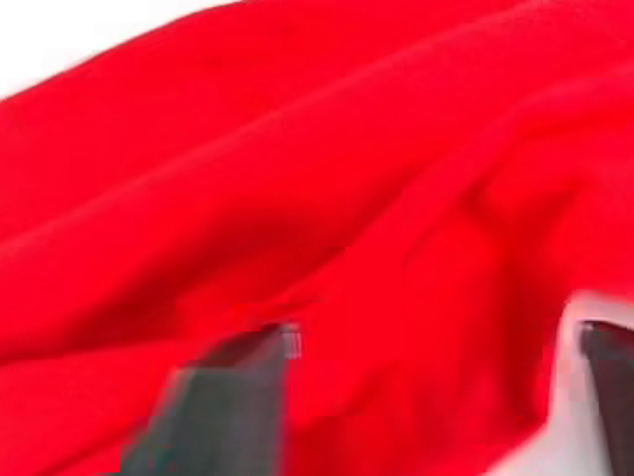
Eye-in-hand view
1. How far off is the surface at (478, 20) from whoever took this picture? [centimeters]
12.1
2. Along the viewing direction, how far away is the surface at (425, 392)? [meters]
0.108
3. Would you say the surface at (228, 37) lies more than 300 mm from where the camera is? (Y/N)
N.
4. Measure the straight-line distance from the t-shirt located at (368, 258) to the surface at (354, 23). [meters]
0.050
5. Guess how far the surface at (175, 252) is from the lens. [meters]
0.120
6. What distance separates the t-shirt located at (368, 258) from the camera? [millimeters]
114
